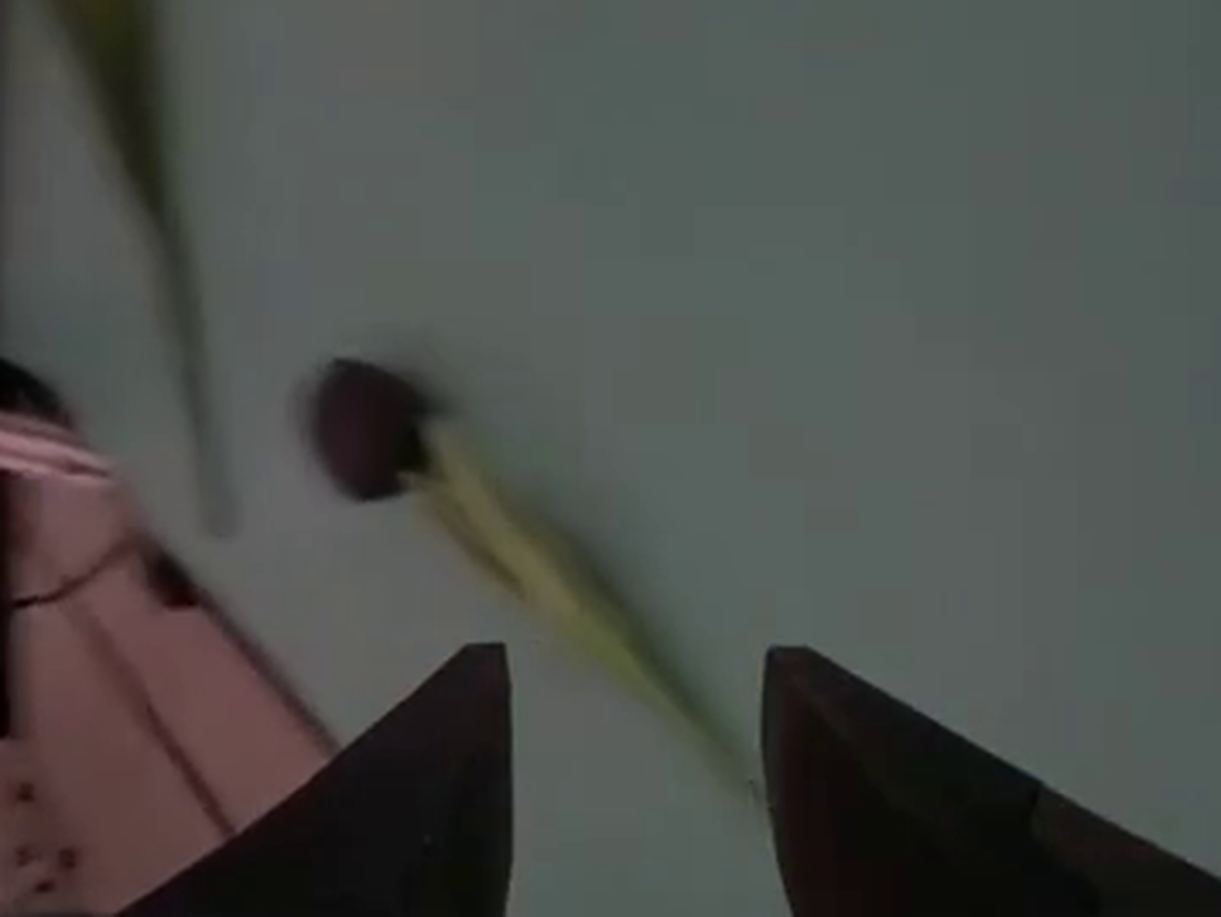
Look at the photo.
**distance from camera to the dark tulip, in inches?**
12

